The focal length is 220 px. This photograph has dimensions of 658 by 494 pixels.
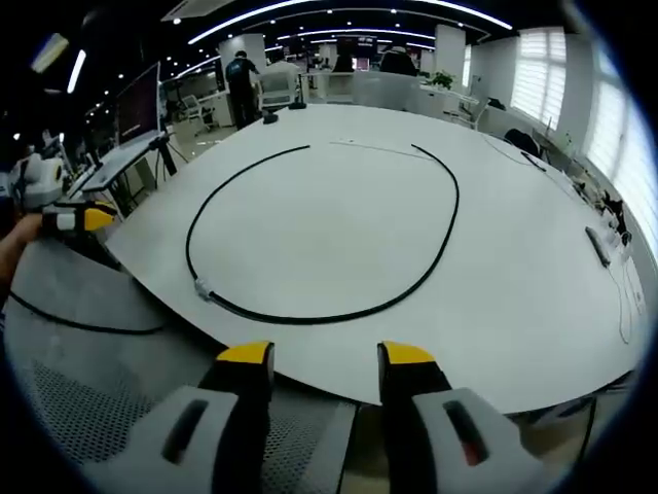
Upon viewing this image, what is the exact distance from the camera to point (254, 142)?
2.100ft

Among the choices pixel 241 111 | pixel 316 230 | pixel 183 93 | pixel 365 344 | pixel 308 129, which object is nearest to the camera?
pixel 365 344

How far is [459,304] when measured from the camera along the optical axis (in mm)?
242

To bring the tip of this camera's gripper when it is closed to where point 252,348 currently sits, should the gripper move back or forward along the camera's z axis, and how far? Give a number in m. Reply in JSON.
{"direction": "back", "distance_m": 0.028}

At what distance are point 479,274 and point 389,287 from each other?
150 millimetres

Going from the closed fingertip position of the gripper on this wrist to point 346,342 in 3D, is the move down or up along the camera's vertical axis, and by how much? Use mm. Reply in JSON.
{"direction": "down", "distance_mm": 40}

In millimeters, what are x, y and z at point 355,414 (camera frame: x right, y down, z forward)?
(26, 161, 166)

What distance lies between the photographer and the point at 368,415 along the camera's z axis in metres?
0.163

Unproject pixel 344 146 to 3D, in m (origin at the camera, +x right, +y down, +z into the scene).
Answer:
(0.045, -0.289, 0.562)

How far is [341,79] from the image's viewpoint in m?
1.932

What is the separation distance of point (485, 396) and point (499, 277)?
18.5 centimetres

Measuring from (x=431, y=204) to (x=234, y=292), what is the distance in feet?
1.213

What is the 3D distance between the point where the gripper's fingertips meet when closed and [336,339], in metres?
0.107

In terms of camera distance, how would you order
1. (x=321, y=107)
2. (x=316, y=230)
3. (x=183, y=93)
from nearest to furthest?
1. (x=316, y=230)
2. (x=321, y=107)
3. (x=183, y=93)

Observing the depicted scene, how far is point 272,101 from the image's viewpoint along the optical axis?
7.536 feet

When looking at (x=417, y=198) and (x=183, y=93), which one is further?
(x=183, y=93)

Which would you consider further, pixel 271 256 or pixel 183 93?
pixel 183 93

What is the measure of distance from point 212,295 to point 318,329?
15.1 centimetres

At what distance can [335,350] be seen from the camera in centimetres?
21.7

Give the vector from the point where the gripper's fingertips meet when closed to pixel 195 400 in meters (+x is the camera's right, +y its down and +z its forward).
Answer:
(-0.052, -0.007, -0.072)

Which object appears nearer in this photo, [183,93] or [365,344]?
[365,344]

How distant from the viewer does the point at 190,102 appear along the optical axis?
3119mm

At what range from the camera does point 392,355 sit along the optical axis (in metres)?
0.093

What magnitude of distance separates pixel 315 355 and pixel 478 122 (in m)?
2.534

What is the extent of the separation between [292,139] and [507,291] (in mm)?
686

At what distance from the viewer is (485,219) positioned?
0.348 metres

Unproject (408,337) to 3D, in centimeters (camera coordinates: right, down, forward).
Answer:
(9.1, 10.0, 22.1)
